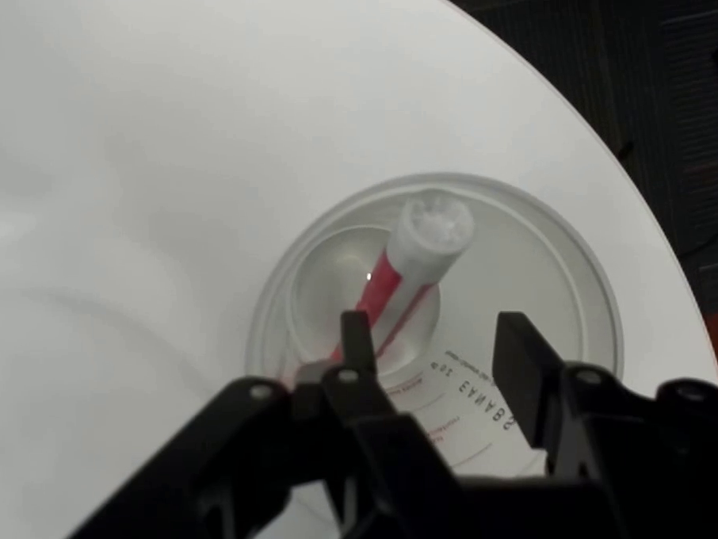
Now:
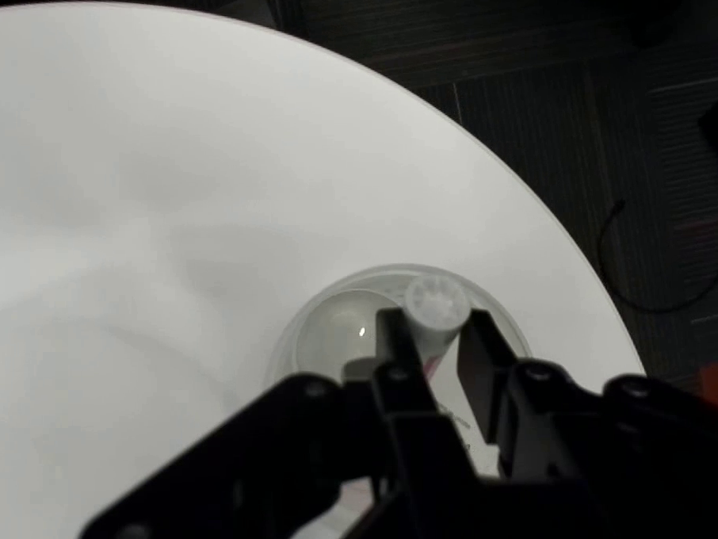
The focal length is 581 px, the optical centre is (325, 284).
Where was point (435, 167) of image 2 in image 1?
[452, 78]
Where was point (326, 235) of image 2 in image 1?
[318, 166]
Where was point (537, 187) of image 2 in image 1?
hidden
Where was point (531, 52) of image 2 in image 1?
out of view
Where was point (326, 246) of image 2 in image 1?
[318, 181]
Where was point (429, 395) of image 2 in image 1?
on the gripper
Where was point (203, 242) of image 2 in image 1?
[165, 179]
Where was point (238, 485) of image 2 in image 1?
on the gripper
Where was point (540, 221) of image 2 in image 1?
[582, 143]
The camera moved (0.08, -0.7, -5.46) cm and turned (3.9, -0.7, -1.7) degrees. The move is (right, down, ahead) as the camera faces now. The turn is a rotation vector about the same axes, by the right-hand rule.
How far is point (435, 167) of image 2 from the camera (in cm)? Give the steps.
Same point in image 1: (452, 78)
Lens distortion: small
Without the rotation = (452, 78) rotated by (-3.9, 0.7, 1.7) degrees = (462, 125)
Disparity in y = 125 − 167 = -42 px
Pixels from centre = 125 − 284 = -159 px
Depth = (focal length × move down − pixels from centre × move ahead) ÷ disparity = (581 × (-0.7) − (-159) × (-5.46)) ÷ (-42) = (-406.7 − 868.14) ÷ (-42) = -1274.84 ÷ (-42) = 30.4 cm
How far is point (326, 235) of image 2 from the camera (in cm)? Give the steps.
Same point in image 1: (318, 166)
Lens distortion: small
Without the rotation = (318, 166) rotated by (-3.9, 0.7, 1.7) degrees = (328, 207)
Disparity in y = 207 − 235 = -28 px
Pixels from centre = 207 − 284 = -77 px
Depth = (focal length × move down − pixels from centre × move ahead) ÷ disparity = (581 × (-0.7) − (-77) × (-5.46)) ÷ (-28) = (-406.7 − 420.42) ÷ (-28) = -827.12 ÷ (-28) = 29.5 cm
